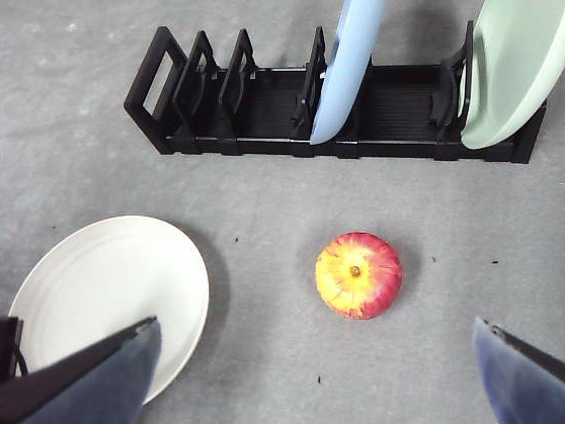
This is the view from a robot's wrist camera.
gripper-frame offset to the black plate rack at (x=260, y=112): 3.0 inches to the left, 0.8 inches up and 16.9 inches forward.
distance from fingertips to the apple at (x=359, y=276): 9.0 inches.
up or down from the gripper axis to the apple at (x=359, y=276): Down.
